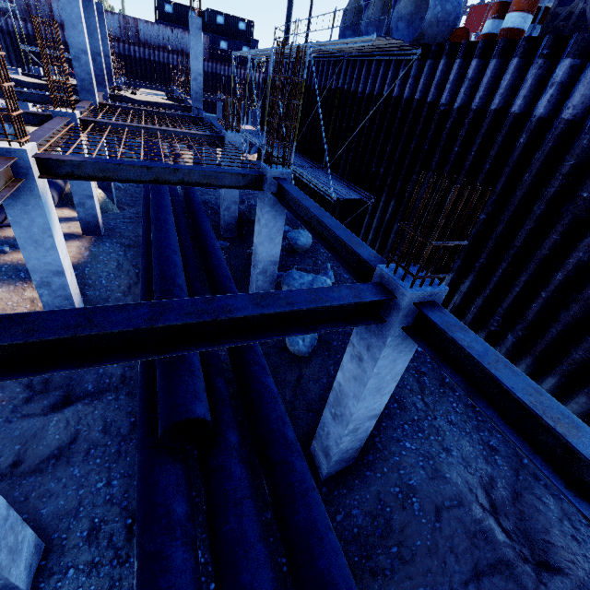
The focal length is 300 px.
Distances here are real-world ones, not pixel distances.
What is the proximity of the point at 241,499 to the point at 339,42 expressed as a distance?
1184 cm

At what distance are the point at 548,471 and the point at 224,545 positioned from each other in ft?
11.1

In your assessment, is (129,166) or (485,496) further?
(129,166)

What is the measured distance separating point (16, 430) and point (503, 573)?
864 cm

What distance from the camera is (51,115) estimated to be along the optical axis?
8.78 metres

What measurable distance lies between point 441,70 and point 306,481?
9639 millimetres

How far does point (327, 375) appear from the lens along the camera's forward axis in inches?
281

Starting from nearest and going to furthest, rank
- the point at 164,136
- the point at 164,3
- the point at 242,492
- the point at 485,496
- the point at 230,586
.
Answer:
the point at 230,586 < the point at 242,492 < the point at 485,496 < the point at 164,136 < the point at 164,3

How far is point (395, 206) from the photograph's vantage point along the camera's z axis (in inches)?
370

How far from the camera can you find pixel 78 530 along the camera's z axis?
4.65 m

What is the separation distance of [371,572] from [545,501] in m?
3.12

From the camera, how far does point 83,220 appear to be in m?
10.4

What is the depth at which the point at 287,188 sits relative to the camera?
20.8 ft

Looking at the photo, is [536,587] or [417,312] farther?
[536,587]

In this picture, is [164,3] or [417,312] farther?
[164,3]

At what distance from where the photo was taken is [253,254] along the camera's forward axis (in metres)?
8.52

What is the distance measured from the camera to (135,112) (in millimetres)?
12844

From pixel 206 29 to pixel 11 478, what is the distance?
50.5 metres

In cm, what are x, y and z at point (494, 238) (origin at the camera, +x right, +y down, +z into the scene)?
(448, -127, 662)

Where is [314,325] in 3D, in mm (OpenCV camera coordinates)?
(219, 341, 3254)

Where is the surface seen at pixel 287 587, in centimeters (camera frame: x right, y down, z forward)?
(-13, 478, 482)

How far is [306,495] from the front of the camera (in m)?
3.96

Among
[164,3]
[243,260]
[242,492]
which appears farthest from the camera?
[164,3]
